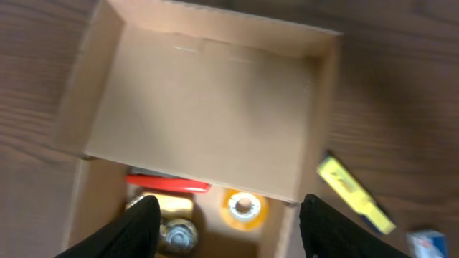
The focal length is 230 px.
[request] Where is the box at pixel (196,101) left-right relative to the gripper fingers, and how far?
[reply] Left 2.8 cm
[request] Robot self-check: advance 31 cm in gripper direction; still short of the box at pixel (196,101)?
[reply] No
